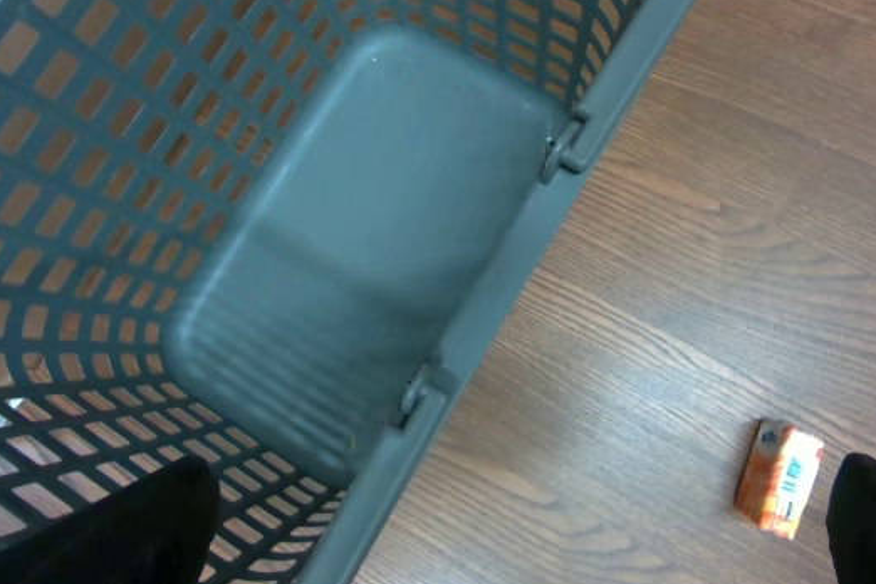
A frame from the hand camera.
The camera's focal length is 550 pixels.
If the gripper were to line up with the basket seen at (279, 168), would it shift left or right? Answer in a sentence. The basket seen at (279, 168) is positioned to the gripper's left.
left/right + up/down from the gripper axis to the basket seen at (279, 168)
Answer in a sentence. To center the basket seen at (279, 168) on the tool axis, the gripper moves 19.9 cm to the left and 3.6 cm down.
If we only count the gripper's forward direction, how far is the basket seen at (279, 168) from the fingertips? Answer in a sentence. The along-axis distance from the fingertips to the basket seen at (279, 168) works out to 40.0 cm.
